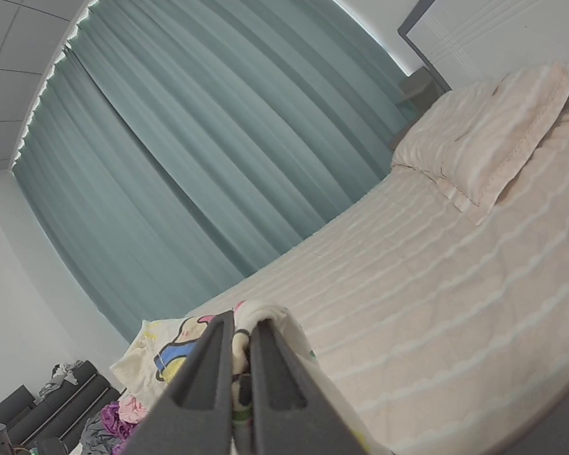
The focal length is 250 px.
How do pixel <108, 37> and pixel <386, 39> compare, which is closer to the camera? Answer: pixel <386, 39>
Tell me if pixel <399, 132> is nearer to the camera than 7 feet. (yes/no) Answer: yes
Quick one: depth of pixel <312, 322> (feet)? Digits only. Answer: 2.1
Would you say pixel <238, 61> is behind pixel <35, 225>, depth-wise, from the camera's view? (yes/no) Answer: no
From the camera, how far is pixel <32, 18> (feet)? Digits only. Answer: 2.6
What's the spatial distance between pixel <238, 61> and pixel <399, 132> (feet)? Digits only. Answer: 3.4
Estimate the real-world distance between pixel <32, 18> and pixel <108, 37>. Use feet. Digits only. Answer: 2.3
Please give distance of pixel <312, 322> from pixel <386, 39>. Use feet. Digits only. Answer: 4.4
